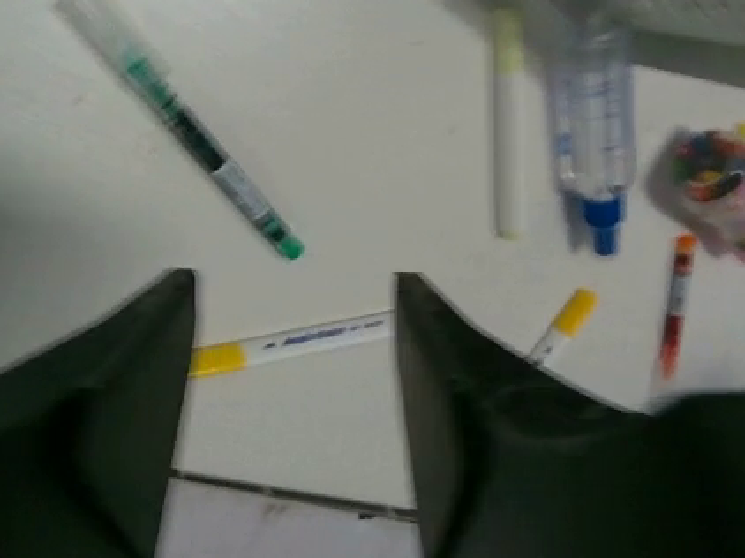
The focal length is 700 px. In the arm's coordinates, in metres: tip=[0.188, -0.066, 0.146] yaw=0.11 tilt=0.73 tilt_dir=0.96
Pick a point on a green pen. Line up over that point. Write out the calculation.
Green pen: pixel (87, 6)
Going straight down, the gripper lands at: (123, 140)
Error right in the picture ≈ -0.008 m
Error up in the picture ≈ 0.049 m
Picture right, in the arm's axes = (cos(yaw), sin(yaw)) = (cos(0.11), sin(0.11)) = (0.994, 0.110)
Picture up, in the arm's axes = (-sin(yaw), cos(yaw)) = (-0.110, 0.994)
Move = error right * picture right + error up * picture up = -0.008 * (0.994, 0.110) + 0.049 * (-0.110, 0.994) = (-0.013, 0.048) m
Goal = tip + move = (0.188, -0.066) + (-0.013, 0.048) = (0.175, -0.018) m
Distance to move = sqrt((-0.013)^2 + 0.048^2) = 0.050 m
Lined up before moving (within 0.02 m)? 0.050 >= 0.02, so no
